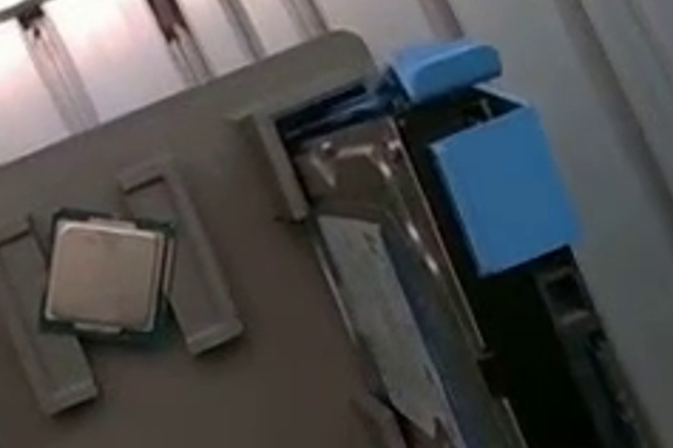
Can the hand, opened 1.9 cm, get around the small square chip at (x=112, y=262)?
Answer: no
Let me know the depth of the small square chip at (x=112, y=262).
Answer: about 33.8 cm
